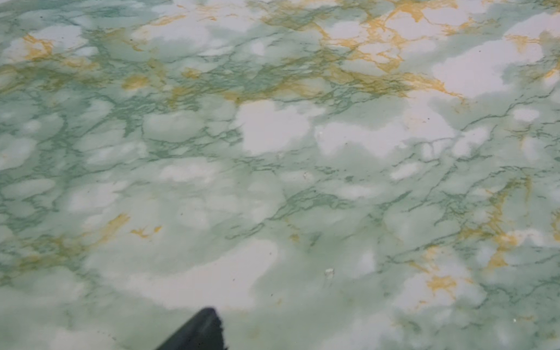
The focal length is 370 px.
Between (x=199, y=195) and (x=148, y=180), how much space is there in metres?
0.030

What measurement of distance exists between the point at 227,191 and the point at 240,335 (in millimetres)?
68

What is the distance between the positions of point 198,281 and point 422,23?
0.224m

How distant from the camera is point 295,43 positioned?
27.0 centimetres

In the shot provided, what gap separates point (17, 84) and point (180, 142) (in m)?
0.126

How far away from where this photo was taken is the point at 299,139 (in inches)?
8.73

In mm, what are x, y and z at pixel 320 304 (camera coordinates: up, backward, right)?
(-53, -172, 20)

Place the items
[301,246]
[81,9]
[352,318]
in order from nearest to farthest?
[352,318]
[301,246]
[81,9]

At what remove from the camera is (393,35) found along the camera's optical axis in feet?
0.852

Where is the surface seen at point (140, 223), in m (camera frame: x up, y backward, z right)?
(-0.021, -0.213, -0.064)

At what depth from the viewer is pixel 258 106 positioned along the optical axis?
24.2 cm

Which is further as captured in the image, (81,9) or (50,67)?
(81,9)

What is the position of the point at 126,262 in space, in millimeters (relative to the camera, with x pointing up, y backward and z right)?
(-35, -203, -66)

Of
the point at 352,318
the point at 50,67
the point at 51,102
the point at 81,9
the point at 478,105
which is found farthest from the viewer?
the point at 81,9

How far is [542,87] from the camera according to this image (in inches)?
8.10

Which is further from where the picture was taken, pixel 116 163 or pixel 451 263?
pixel 116 163

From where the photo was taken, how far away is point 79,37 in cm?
31.0

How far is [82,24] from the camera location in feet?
1.050

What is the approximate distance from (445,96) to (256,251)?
0.144 metres

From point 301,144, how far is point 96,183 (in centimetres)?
10.8

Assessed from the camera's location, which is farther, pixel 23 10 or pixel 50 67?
pixel 23 10

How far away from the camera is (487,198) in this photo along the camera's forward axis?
17.6cm

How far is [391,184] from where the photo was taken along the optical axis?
0.635ft
